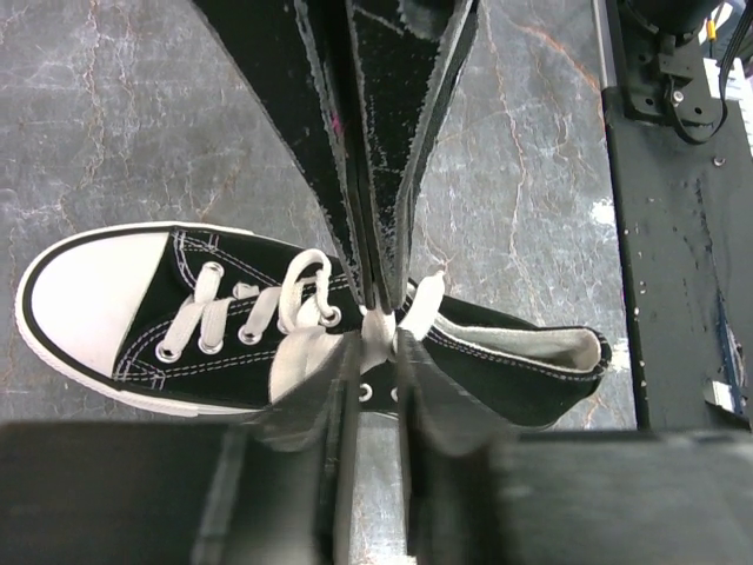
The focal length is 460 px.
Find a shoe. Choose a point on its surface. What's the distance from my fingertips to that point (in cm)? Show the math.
Where the fingertips would meet: at (377, 342), depth ~ 14.9 cm
Shoe: at (168, 317), depth ~ 18.7 cm
Ahead = object depth - fingertip depth = 18.7 - 14.9 = 3.8 cm
Right of the fingertips ~ -8.6 cm
Down from the fingertips ~ -0.5 cm
Total distance = sqrt(ahead**2 + right**2 + down**2) = sqrt(3.8**2 + (-8.6)**2 + (-0.5)**2) = 9.4 cm
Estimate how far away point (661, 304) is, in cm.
28.7
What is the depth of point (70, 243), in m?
0.199
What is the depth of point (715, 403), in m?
0.272
